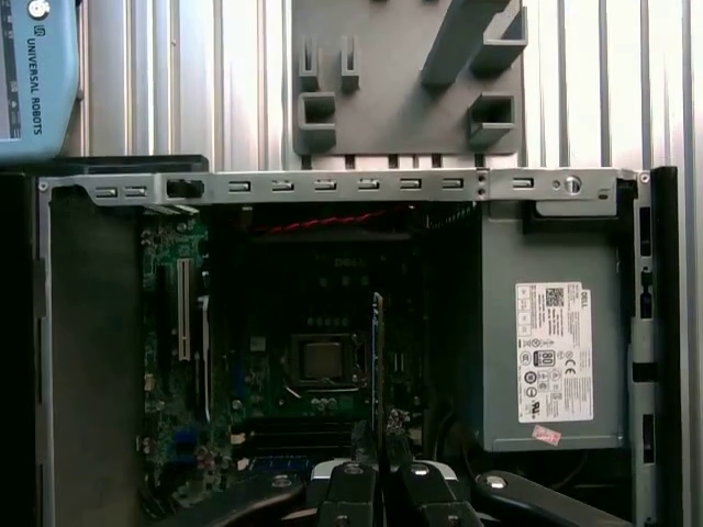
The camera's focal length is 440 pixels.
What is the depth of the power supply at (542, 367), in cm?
24.5
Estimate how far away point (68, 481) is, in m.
0.278
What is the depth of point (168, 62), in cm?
39.2
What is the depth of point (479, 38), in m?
0.310
